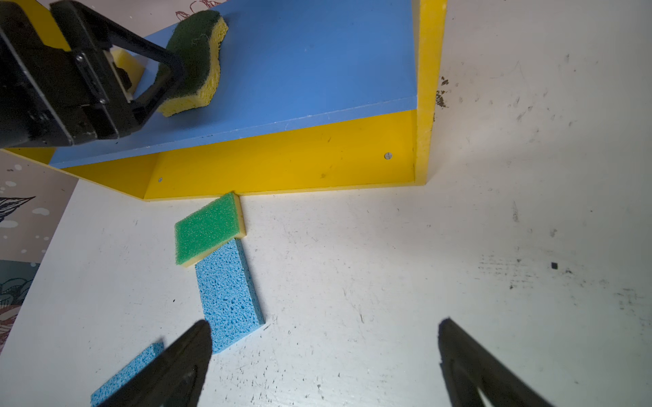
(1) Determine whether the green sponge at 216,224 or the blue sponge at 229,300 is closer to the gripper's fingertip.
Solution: The blue sponge.
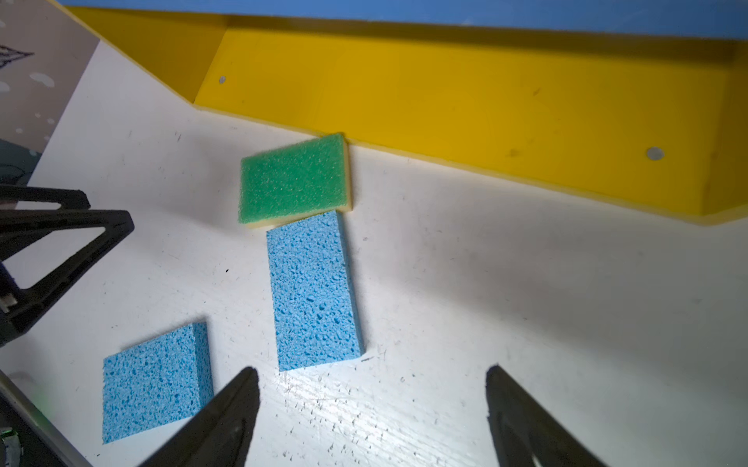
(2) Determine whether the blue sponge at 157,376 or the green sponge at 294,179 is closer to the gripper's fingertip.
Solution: The green sponge.
